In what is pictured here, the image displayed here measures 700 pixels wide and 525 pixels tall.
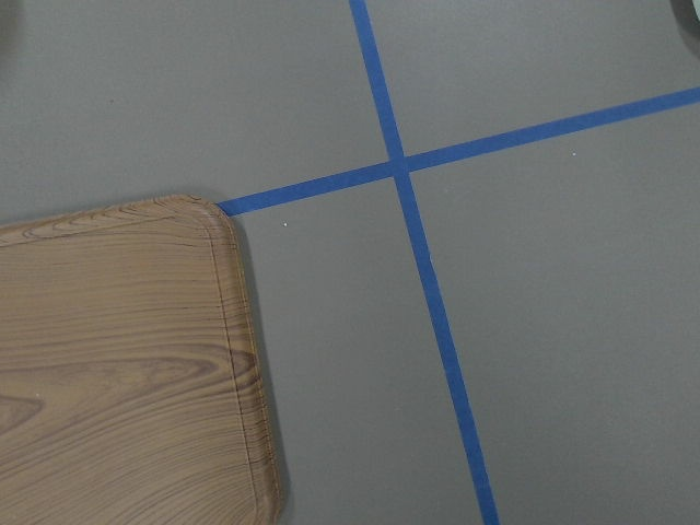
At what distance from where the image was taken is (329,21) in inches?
12.75

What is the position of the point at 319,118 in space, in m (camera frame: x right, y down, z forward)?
(-0.019, -0.092, 0.319)

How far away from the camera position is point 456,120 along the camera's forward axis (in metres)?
0.325

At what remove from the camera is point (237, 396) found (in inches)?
11.69

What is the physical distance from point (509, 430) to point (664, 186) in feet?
0.616

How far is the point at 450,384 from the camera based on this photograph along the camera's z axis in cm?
31.3

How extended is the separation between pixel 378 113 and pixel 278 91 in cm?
6.4

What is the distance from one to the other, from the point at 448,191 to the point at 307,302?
113 millimetres

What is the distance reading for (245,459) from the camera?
0.293 m

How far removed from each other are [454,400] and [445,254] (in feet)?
0.297

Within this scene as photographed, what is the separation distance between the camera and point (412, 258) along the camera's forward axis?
12.49 inches

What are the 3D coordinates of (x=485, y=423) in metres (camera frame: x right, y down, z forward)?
(0.083, 0.097, 0.313)

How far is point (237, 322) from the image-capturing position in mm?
301

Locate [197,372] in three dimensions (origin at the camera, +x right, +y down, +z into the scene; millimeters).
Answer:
(-88, 62, 294)

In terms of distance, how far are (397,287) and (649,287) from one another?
16.2 cm

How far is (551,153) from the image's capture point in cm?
32.7

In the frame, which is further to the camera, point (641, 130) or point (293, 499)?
point (641, 130)

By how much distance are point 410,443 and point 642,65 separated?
0.289 m

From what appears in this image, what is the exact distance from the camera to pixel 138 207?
299 mm
